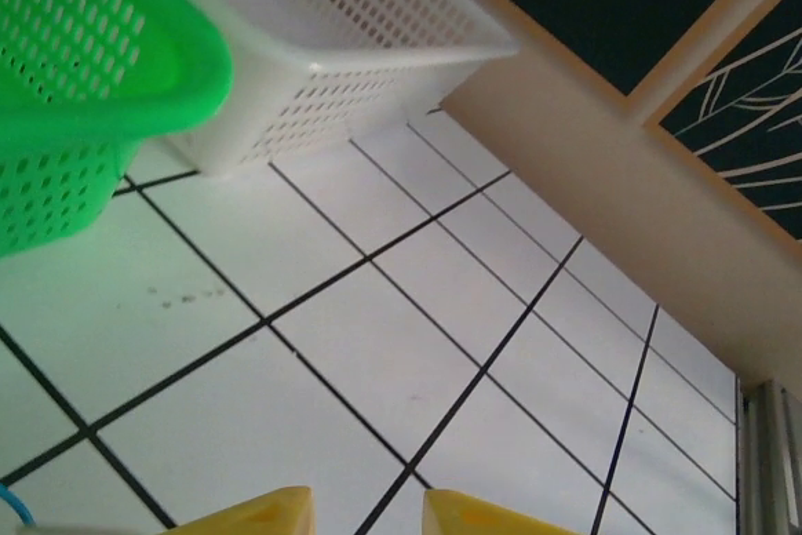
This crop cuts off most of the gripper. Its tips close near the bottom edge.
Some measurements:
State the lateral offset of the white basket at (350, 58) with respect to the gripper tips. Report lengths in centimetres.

0.6 left

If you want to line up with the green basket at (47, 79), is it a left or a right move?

left

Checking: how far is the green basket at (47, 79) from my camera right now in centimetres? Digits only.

25.7

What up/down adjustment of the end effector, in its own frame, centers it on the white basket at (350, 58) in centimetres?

6.8 up

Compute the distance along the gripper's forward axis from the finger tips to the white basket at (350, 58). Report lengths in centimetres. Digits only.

21.0

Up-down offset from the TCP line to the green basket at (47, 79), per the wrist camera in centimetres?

6.0 up

